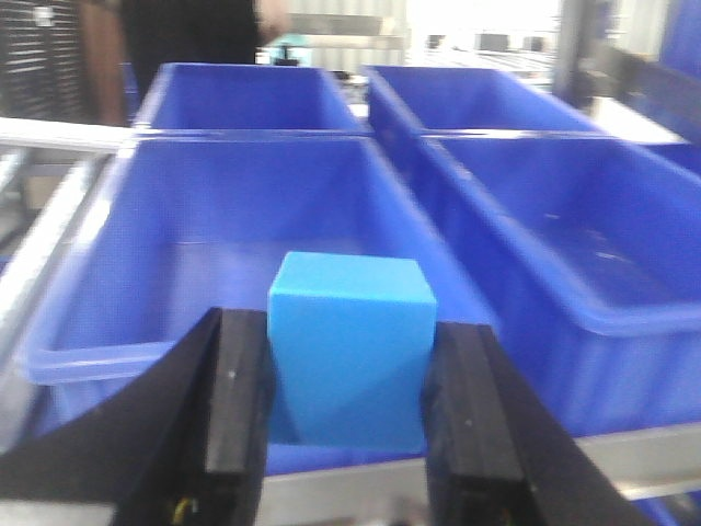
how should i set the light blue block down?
lower it gently onto a flat surface before letting go so it doesn't tip or drop.

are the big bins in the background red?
no, they're dark blue.

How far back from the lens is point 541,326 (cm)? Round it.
That's 53 centimeters.

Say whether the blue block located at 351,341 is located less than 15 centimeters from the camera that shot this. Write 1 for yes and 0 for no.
1

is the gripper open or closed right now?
it's closed around the light blue block.

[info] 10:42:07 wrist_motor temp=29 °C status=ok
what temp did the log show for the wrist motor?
the log shows 29 °C for the wrist motor.

